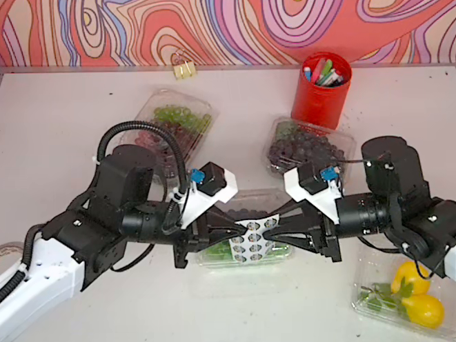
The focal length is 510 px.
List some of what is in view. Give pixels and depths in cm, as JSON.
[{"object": "red pen cup", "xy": [323, 83], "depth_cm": 105.9}]
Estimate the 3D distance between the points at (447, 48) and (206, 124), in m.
0.63
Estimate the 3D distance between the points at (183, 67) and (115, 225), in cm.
64.4
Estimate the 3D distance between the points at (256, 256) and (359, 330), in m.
0.24
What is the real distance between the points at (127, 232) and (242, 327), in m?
0.35
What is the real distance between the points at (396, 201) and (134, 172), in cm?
32.2
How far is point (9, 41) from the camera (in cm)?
120.1
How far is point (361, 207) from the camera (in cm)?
66.9
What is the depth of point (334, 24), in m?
1.18
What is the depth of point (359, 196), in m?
0.68
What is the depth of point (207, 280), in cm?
90.9
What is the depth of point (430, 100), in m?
1.21
